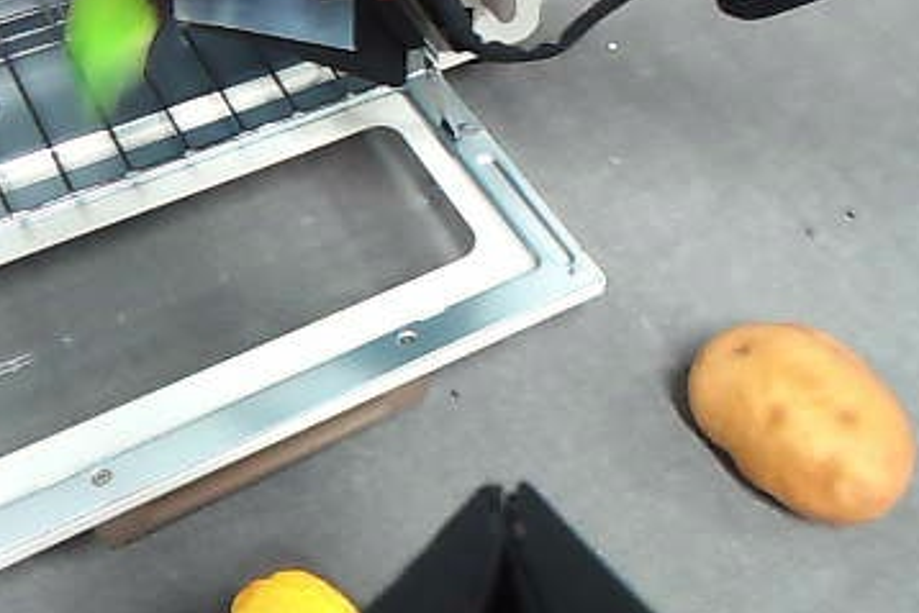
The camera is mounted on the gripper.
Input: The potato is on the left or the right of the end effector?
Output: The potato? right.
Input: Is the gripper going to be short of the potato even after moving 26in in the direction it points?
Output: No
